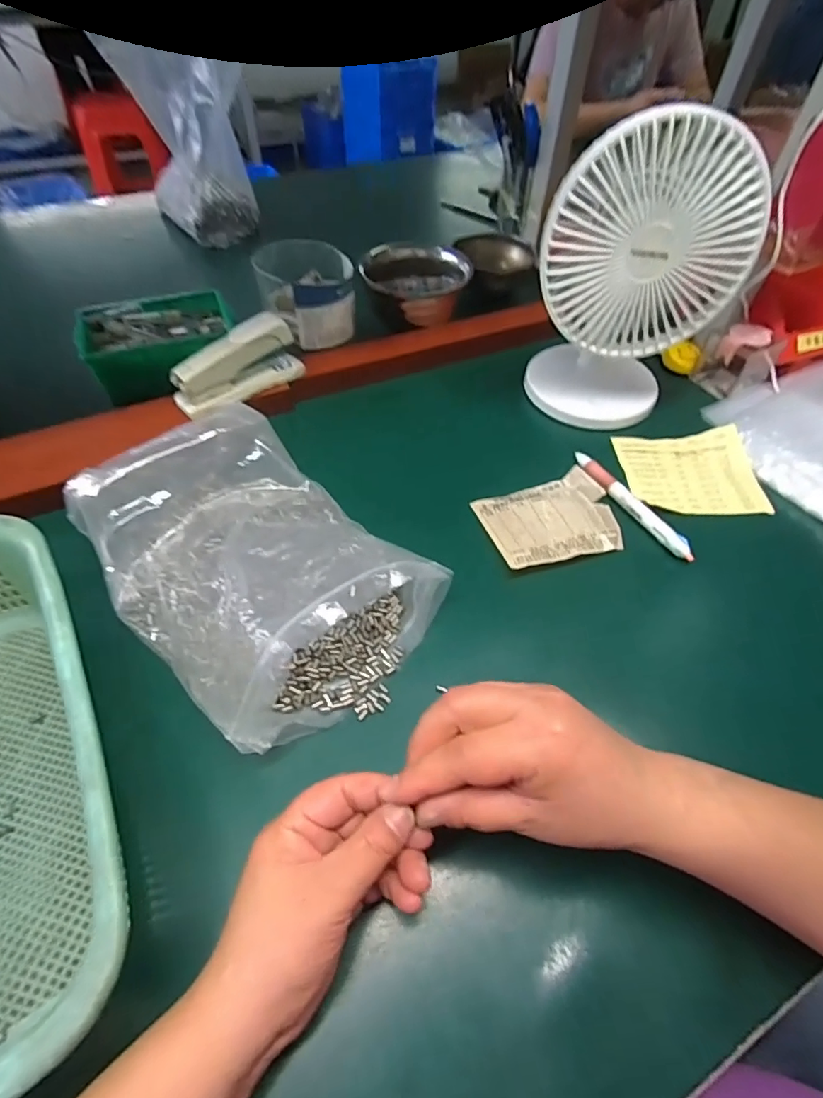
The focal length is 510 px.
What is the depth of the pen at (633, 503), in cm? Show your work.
Edges: (575, 455), (694, 560)
Real size across the view ~ 13.9 cm
Size in pixels = sqrt((694 - 575)**2 + (560 - 455)**2) = 159 px
Distance = focal length * real size / size in pixels = 510 * 13.9 / 159 = 44.6 cm
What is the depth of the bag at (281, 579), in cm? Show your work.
Edges: (126, 452), (384, 709)
Real size across the view ~ 25.1 cm
Size in pixels = sqrt((384 - 126)**2 + (709 - 452)**2) = 364 px
Distance = focal length * real size / size in pixels = 510 * 25.1 / 364 = 35.2 cm
